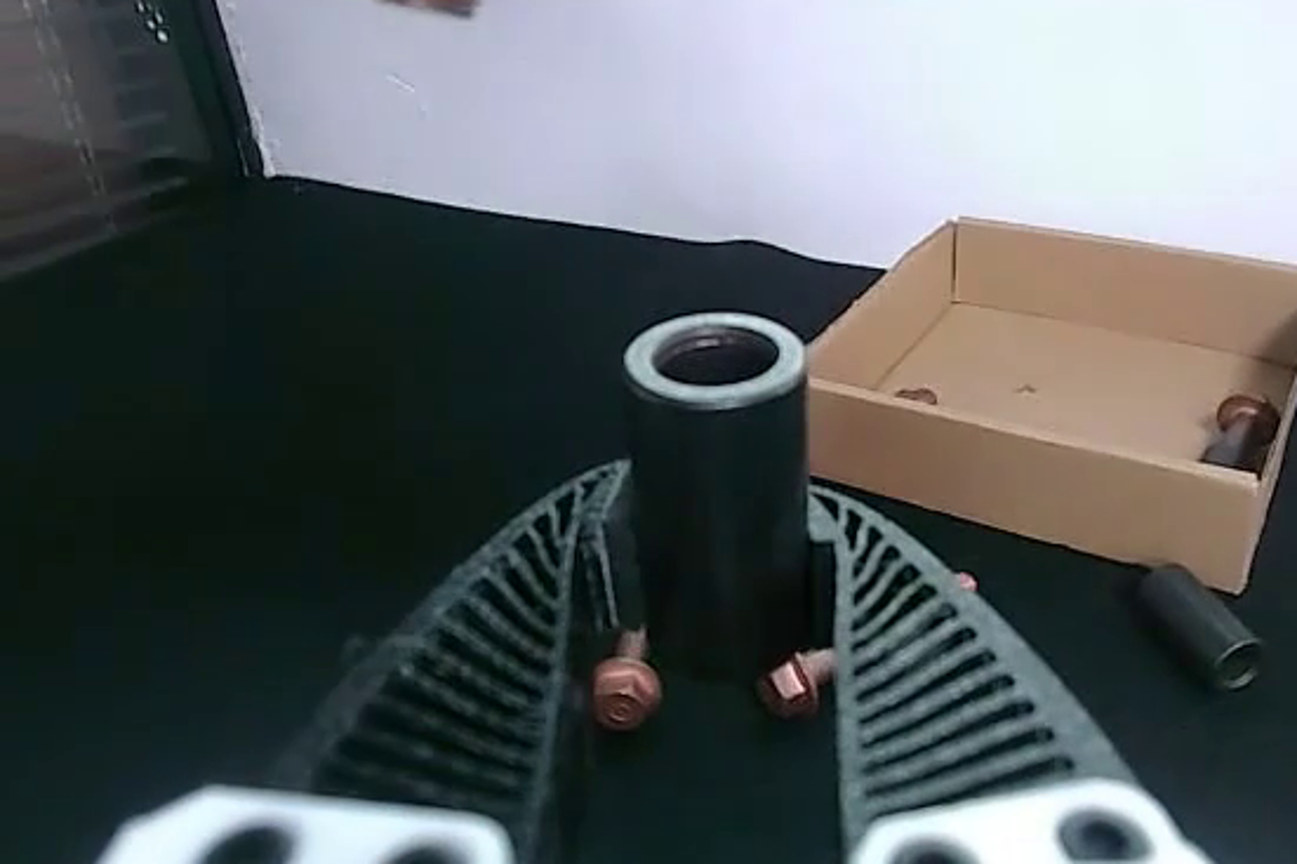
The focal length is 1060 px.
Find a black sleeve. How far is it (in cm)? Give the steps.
Position in the image: (716, 488)
Edge pixels: (707, 315), (743, 682)
Apparent size = sqrt((743 - 707)^2 + (682 - 315)^2) = 369 px
Real size ≈ 4.2 cm
Distance from the camera = focal length * real size / apparent size = 1060 * 4.2 / 369 = 12.1 cm
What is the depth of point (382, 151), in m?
0.661
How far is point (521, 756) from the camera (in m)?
0.086
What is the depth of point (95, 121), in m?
0.654
